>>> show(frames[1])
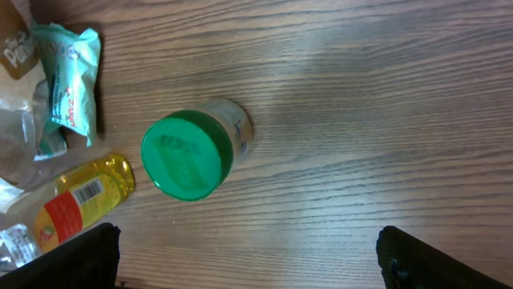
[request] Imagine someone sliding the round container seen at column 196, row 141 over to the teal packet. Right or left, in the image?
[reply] left
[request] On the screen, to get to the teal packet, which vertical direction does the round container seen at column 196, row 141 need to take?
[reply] up
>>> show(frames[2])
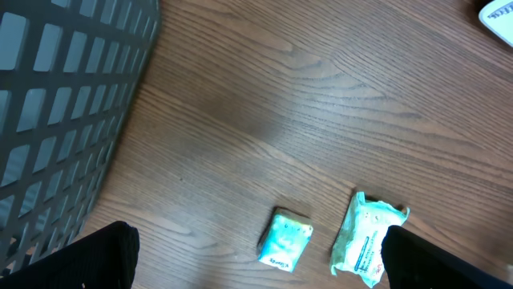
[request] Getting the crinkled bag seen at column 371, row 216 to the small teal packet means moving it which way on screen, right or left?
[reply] left
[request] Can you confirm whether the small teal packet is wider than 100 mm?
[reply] No
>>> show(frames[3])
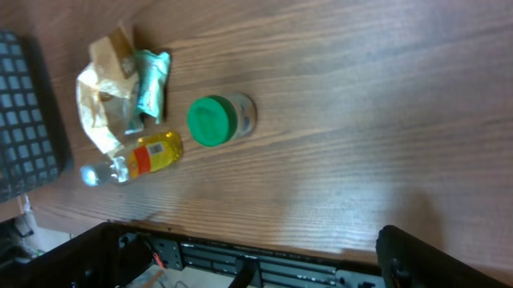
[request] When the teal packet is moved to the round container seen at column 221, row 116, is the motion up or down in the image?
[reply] down
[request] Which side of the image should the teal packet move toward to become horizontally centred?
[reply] right
